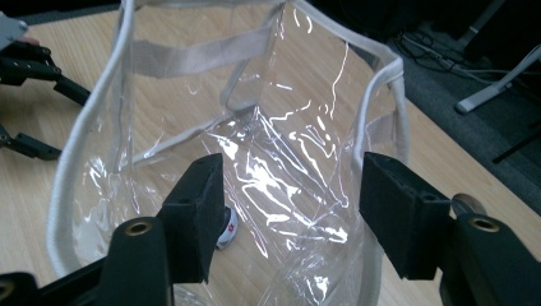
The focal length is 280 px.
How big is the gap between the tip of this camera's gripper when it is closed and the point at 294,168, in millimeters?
229

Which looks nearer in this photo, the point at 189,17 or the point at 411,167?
the point at 411,167

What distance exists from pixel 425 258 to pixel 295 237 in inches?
9.25

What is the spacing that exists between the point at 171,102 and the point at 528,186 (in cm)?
152.9

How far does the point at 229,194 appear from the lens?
1.013ft

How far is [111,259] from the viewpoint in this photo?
0.054 m

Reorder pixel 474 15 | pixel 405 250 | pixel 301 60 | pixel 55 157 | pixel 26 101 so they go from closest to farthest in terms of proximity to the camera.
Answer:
pixel 405 250 → pixel 55 157 → pixel 26 101 → pixel 301 60 → pixel 474 15

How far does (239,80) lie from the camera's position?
31.9 centimetres

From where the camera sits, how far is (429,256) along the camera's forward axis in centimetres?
7.0

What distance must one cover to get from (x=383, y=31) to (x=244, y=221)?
1.489 meters

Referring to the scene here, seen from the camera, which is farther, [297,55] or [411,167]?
[297,55]

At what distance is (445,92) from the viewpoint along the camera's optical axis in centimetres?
146.2

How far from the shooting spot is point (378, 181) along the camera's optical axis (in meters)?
0.087

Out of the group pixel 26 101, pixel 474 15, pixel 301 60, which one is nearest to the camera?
pixel 26 101

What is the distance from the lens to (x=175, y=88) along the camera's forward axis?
1.245ft

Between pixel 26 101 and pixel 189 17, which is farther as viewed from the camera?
pixel 189 17

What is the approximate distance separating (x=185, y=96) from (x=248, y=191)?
162mm

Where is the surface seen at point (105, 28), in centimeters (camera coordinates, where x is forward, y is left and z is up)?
(42.1, 25.2, 19.0)

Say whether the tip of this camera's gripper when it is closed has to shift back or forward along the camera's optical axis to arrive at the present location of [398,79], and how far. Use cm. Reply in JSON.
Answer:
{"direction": "forward", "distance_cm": 6.3}

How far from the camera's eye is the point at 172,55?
0.722ft

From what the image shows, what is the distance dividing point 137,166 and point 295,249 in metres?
0.195

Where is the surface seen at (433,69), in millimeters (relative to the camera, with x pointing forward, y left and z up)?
(1552, -919, 470)

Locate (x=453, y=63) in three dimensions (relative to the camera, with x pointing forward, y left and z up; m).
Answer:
(1.604, -1.070, 0.524)

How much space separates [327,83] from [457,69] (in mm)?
1557

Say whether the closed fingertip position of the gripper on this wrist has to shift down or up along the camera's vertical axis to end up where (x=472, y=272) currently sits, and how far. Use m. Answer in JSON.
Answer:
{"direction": "down", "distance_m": 0.017}

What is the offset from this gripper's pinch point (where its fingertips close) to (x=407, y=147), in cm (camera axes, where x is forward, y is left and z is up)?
(8.6, -9.0, 1.1)

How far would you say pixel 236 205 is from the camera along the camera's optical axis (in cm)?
30.3
